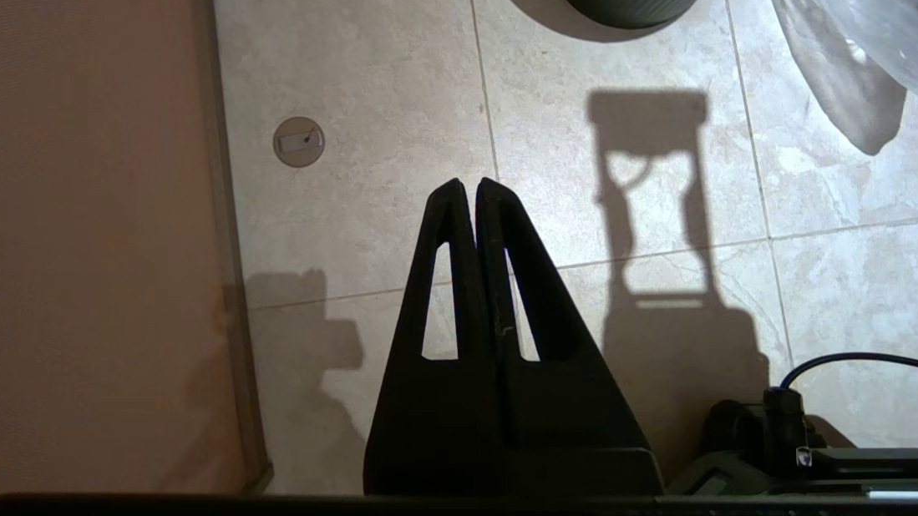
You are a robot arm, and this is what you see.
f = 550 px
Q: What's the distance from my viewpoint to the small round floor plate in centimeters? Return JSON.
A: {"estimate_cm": 63.1}
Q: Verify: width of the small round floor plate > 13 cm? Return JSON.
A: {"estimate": false}
